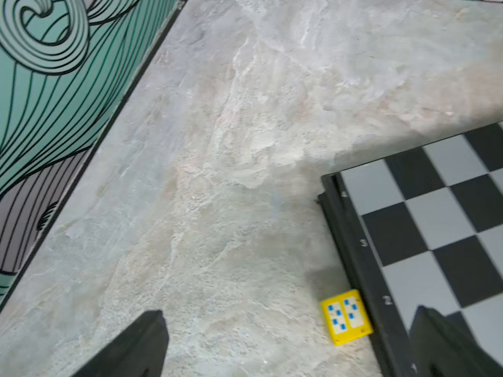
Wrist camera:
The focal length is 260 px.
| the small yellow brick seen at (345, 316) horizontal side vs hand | Right |
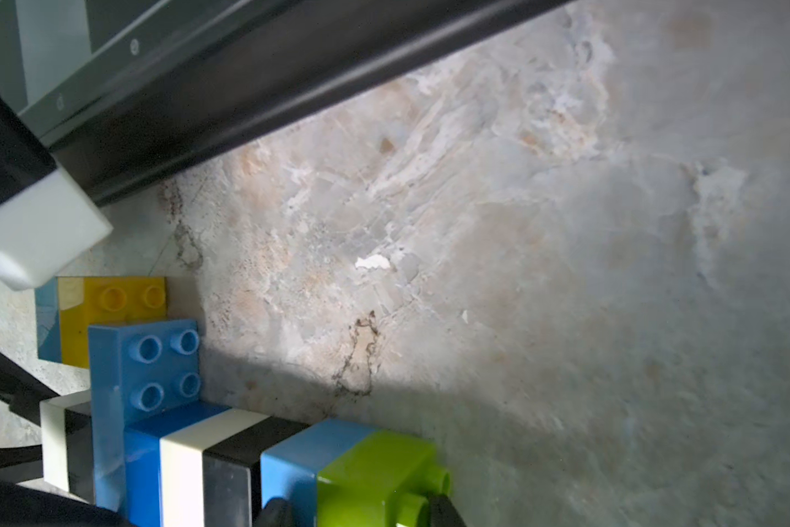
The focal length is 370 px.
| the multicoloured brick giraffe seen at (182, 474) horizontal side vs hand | Left |
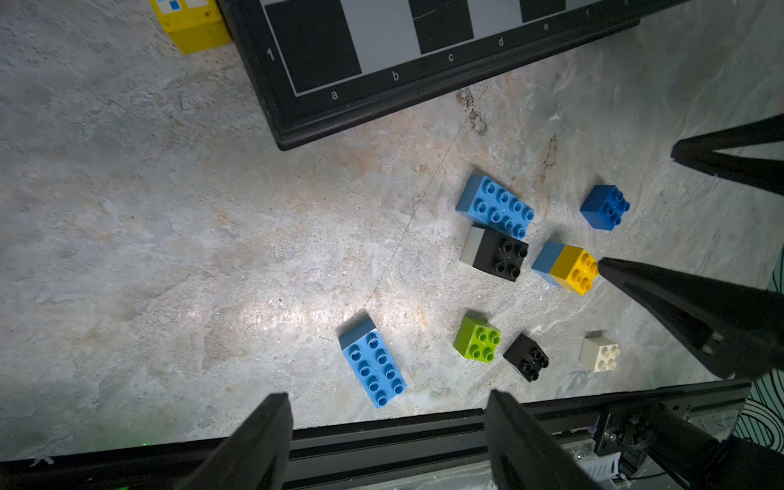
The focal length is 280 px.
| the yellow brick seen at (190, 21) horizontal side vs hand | Left |
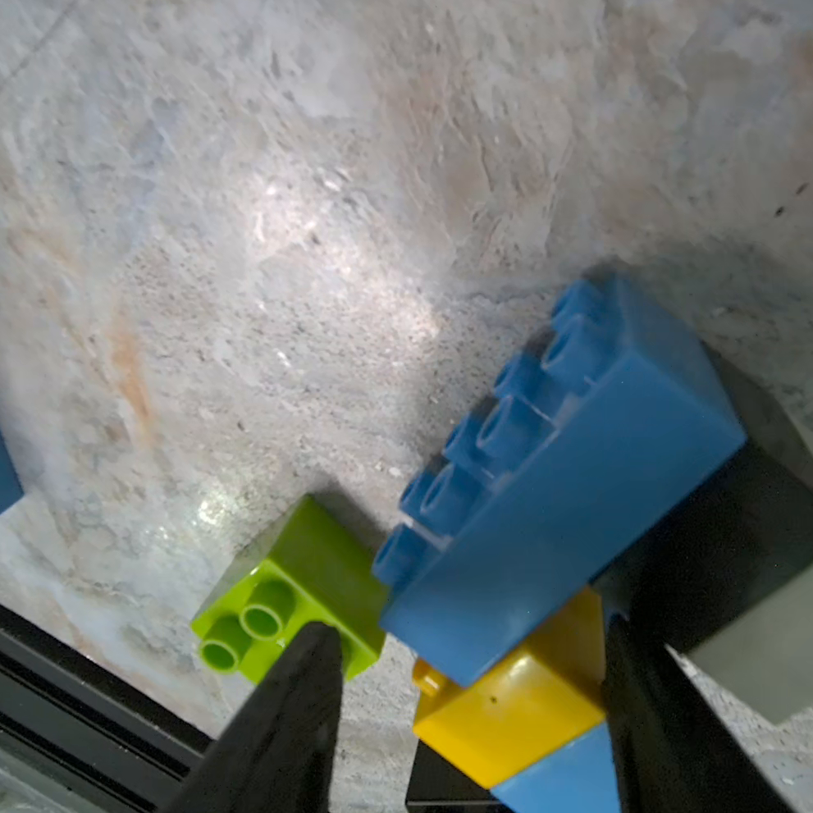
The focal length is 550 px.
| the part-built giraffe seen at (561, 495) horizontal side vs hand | Right |
